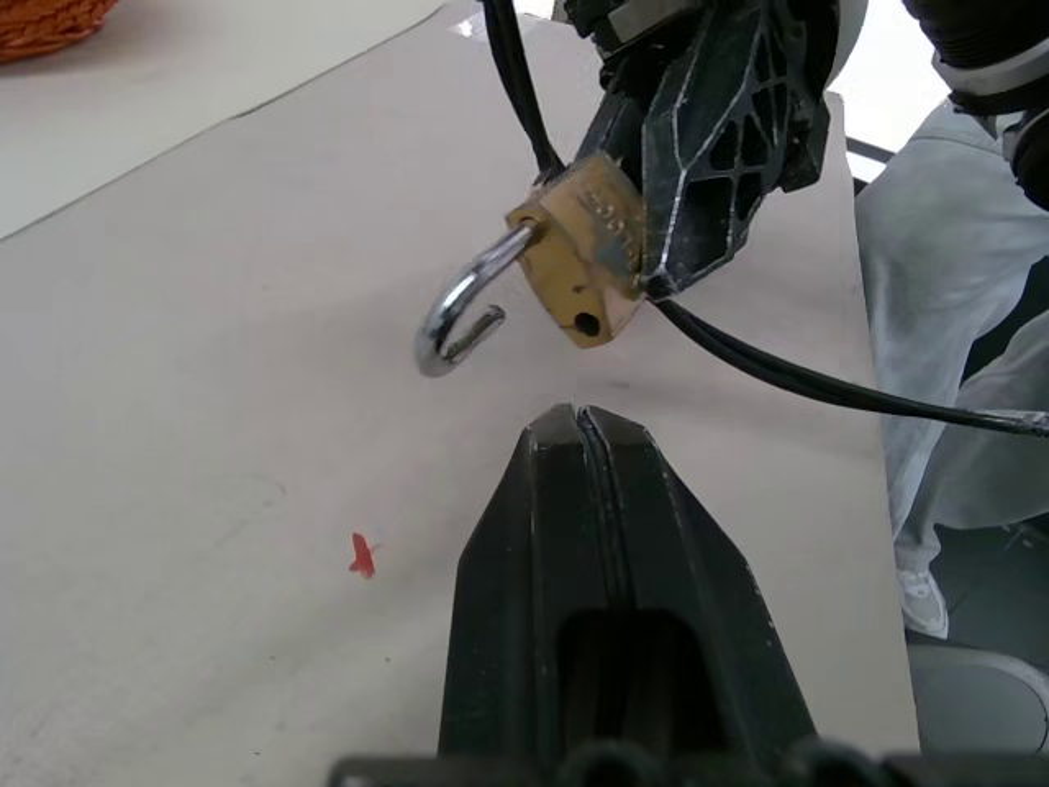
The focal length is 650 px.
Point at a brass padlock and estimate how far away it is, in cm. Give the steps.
Location: (581, 263)
Edges: (545, 186), (635, 311)
Apparent size = √((635 - 545)² + (311 - 186)²) = 154 px
Physical size ≈ 2.3 cm
Depth = focal length · physical size / apparent size = 650 · 2.3 / 154 = 9.7 cm
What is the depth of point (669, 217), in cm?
9.8
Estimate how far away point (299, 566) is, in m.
0.186
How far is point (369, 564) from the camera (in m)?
0.190
